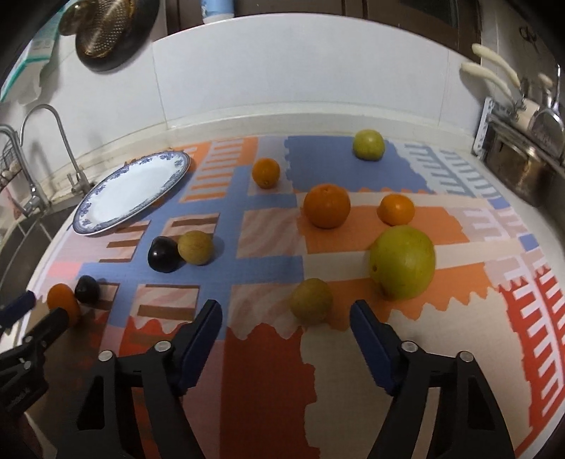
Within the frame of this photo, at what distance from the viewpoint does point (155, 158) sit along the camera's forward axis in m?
0.324

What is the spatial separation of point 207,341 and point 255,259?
0.289 feet

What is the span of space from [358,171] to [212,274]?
21.8 centimetres

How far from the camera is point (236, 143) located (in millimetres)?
338

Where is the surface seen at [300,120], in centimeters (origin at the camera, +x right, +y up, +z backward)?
(2.7, 22.3, -35.2)

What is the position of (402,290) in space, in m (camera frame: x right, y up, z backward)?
(0.070, -0.028, -0.116)

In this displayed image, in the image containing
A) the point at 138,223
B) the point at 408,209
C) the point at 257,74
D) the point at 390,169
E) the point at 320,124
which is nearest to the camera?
the point at 408,209

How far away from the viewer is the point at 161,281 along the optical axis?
155 mm

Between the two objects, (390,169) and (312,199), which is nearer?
(312,199)

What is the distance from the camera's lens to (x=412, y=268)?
11.1 centimetres

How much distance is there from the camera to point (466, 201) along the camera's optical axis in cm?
22.1

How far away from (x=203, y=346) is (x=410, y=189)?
10.67 inches

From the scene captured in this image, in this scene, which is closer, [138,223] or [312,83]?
[138,223]

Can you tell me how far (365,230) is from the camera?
7.32 inches

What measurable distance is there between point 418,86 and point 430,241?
1.305 ft

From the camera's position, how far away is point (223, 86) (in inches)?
12.07

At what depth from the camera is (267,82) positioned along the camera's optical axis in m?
0.308

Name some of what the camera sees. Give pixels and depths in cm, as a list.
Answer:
- large green fruit (403, 263): 11.2 cm
- small yellowish fruit (311, 300): 12.0 cm
